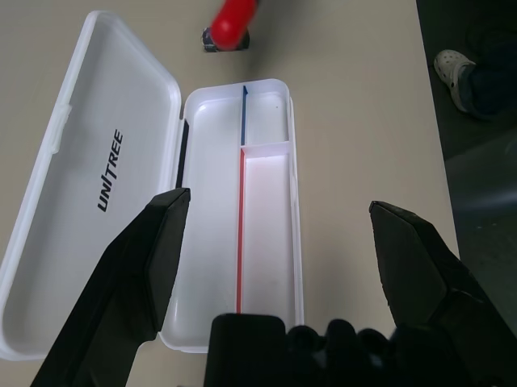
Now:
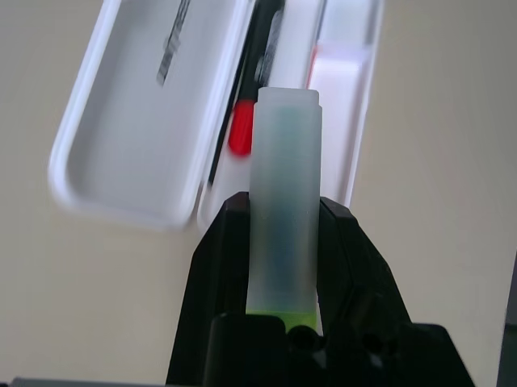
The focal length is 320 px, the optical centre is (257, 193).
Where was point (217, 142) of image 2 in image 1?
hidden
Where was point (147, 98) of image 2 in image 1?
[88, 232]
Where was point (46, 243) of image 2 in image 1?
out of view
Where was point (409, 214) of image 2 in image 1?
[359, 284]
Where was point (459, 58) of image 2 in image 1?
[364, 137]
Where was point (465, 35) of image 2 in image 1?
[364, 118]
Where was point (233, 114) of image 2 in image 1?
hidden
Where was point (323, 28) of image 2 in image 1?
[247, 134]
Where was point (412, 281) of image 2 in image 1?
hidden
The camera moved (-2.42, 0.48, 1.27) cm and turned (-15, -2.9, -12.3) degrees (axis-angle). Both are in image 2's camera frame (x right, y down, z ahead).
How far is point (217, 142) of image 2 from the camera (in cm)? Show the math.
Match in image 1: hidden, so can't triangulate
Depth by eye ≈ 20.4 cm
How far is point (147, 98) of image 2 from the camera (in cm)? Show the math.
Match in image 1: (88, 232)
Lens distortion: small
With the camera's turn undone = (88, 232) rotated by (15, 2.9, 12.3) degrees = (110, 113)
Shift in x = 110 - 147 = -37 px
Pixels from centre = 110 - 257 = -147 px
Depth = (focal length × move right - pixels from centre × move ahead) / shift = (320 × (-2.42) - (-147) × 1.27) / (-37) = (-774.4 - (-186.69)) / (-37) = -587.71 / (-37) = 15.9 cm
